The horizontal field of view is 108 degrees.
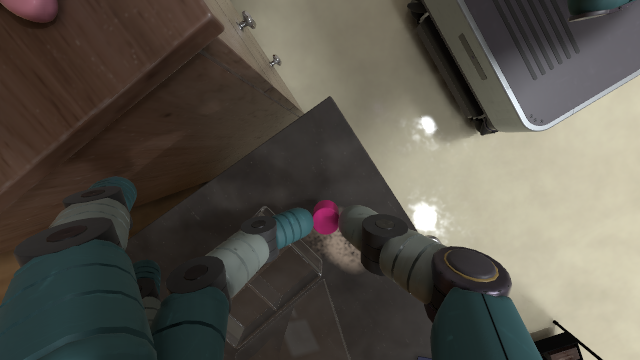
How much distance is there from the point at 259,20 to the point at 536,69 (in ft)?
2.85

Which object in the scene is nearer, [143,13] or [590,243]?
[143,13]

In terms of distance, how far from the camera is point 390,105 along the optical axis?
0.89 meters

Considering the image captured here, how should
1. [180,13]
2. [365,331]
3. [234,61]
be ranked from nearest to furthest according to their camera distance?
1. [180,13]
2. [234,61]
3. [365,331]

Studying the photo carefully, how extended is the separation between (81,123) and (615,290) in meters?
1.69

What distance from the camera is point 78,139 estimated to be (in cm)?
17.6

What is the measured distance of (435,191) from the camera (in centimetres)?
94.1

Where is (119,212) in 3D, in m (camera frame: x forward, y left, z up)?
(0.126, 0.108, -0.017)

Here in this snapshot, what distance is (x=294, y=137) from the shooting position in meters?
0.24

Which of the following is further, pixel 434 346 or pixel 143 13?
pixel 143 13

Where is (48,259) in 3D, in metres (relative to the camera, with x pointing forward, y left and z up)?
(0.078, 0.090, -0.026)

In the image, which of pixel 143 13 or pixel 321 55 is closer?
pixel 143 13

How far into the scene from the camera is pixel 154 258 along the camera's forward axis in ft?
0.88

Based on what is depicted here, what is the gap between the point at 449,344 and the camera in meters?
0.09

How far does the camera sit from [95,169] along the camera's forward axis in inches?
10.19

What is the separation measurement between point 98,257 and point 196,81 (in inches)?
7.60

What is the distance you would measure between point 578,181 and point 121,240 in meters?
1.35

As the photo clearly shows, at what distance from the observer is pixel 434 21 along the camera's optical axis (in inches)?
27.42

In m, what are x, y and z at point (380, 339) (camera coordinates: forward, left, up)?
(0.273, -0.070, -0.185)

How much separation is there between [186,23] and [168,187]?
1.613ft

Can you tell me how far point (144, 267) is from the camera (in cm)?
18.7

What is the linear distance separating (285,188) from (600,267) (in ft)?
4.69

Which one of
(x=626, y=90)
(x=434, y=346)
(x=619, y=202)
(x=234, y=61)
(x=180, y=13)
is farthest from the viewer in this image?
(x=619, y=202)
